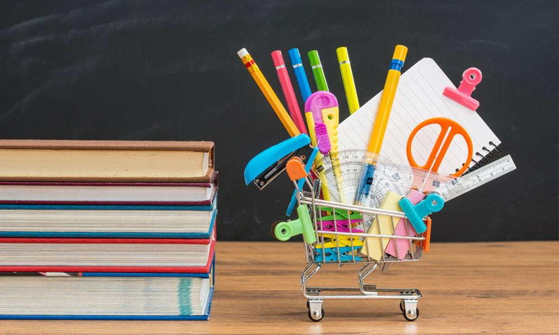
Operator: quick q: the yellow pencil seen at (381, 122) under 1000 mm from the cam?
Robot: yes
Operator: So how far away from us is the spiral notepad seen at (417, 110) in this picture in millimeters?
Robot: roughly 809 mm
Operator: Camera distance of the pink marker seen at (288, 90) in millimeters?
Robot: roughly 825 mm
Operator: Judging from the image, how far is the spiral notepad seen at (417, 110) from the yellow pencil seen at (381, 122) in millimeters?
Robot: roughly 33 mm
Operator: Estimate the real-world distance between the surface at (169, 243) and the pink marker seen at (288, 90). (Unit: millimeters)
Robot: roughly 159 mm
